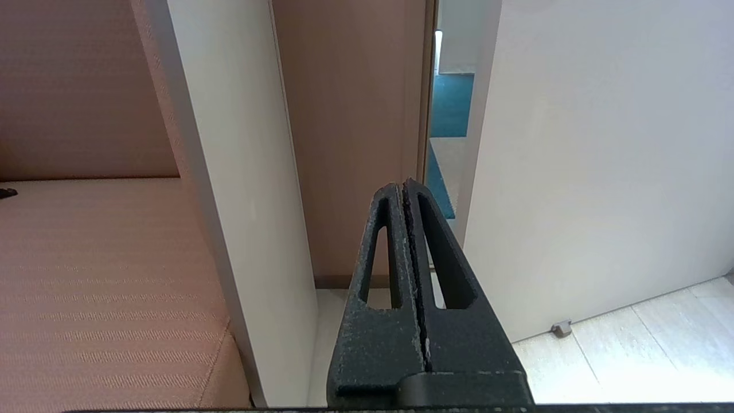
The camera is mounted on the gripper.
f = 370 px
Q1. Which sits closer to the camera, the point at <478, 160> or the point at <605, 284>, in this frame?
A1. The point at <478, 160> is nearer the lens.

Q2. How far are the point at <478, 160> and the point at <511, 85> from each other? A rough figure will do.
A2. About 0.12 m.

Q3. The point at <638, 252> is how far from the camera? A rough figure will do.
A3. I'd say 0.83 m.

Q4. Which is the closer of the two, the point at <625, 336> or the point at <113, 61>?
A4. The point at <113, 61>.

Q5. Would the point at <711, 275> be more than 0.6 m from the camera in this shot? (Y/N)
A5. Y

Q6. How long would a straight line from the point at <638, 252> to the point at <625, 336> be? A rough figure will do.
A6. Roughly 0.21 m in a straight line.

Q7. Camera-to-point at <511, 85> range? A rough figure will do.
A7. Close to 0.51 m.

